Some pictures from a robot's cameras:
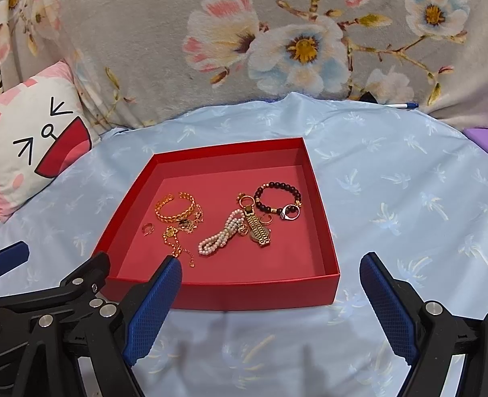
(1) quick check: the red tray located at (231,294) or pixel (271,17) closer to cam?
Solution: The red tray located at (231,294).
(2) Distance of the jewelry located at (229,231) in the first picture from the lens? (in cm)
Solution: 28.0 cm.
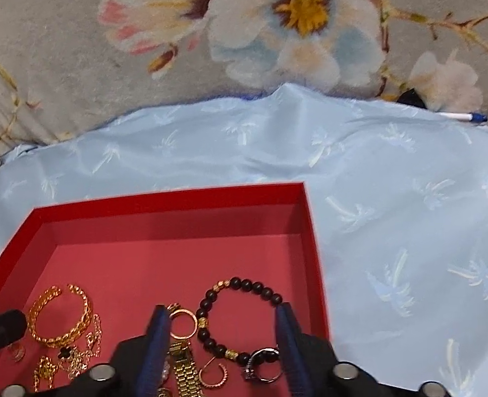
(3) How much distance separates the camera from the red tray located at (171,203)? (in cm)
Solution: 23.0 cm.
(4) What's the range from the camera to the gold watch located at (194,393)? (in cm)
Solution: 14.0 cm.
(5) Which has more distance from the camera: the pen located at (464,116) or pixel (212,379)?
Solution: The pen located at (464,116).
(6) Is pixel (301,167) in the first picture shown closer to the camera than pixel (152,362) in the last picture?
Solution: Nope.
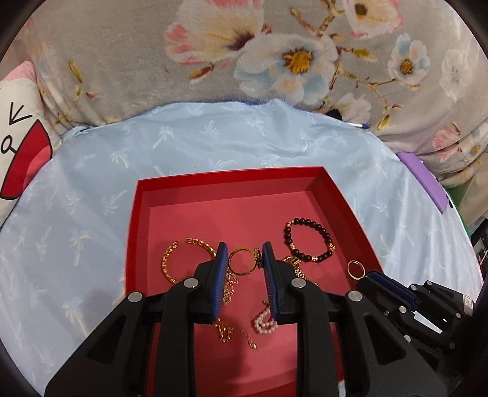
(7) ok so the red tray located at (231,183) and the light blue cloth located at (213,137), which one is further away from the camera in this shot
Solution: The light blue cloth.
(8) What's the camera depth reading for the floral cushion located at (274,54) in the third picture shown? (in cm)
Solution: 28.8 cm.
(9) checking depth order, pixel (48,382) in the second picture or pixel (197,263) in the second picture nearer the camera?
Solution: Pixel (48,382) in the second picture.
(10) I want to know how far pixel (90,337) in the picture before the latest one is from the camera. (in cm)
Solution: 17.7 cm.
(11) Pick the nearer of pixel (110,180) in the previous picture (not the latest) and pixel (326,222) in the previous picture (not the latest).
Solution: Pixel (326,222) in the previous picture (not the latest).
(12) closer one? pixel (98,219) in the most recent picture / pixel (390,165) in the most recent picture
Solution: Pixel (98,219) in the most recent picture.
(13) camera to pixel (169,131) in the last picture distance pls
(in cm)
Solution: 30.5 cm.
